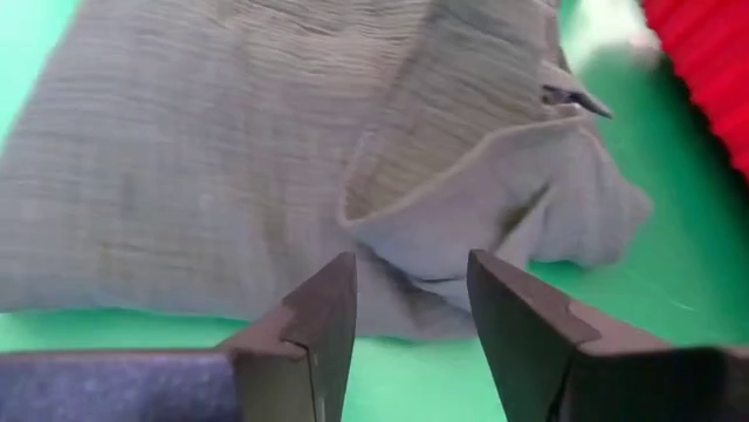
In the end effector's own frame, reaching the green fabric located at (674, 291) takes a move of 18.7 cm to the right, 8.0 cm down and 11.6 cm forward.
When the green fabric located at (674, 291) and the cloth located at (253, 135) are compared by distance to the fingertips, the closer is the cloth.
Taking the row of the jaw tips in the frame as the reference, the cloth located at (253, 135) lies above it.
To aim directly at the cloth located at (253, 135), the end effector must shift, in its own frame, up.
